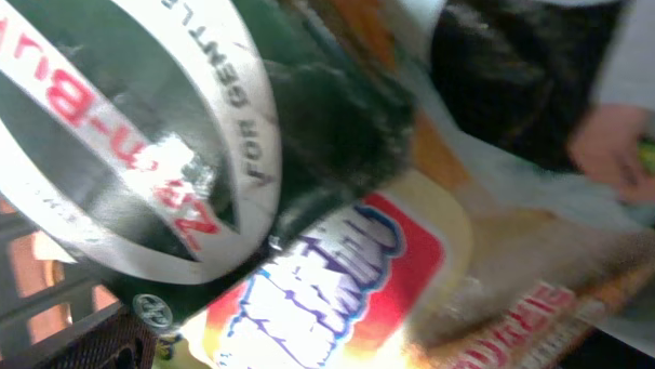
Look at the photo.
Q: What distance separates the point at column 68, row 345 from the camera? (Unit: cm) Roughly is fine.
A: Approximately 7cm
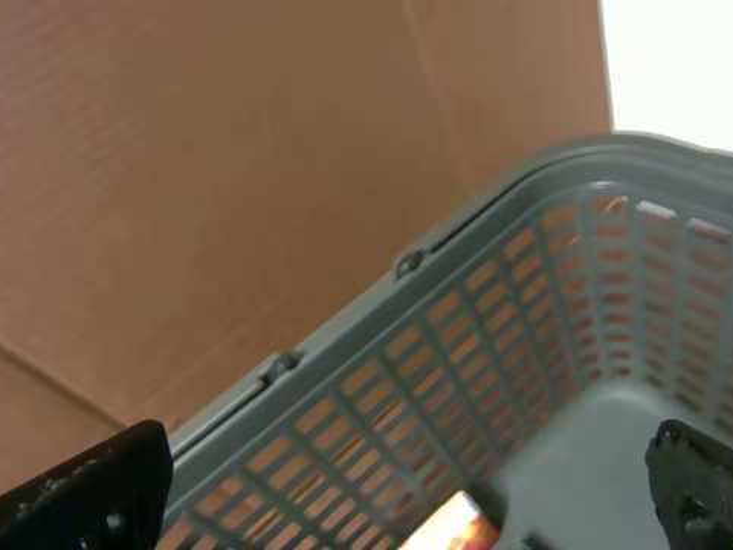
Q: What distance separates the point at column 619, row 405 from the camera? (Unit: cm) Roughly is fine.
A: Approximately 43cm
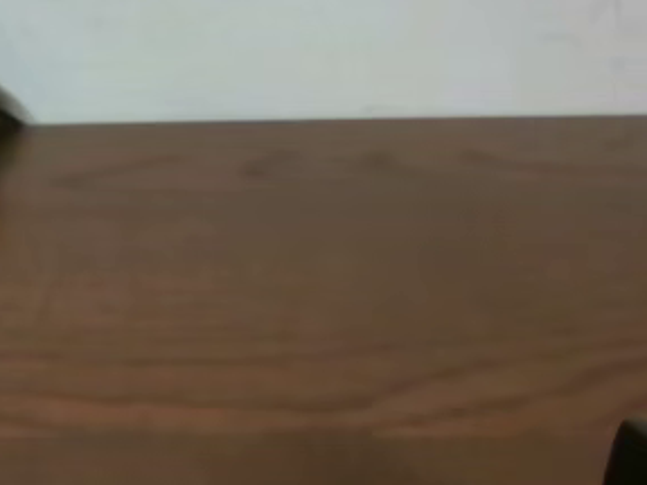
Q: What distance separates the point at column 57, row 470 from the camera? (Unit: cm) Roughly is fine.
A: Approximately 29cm
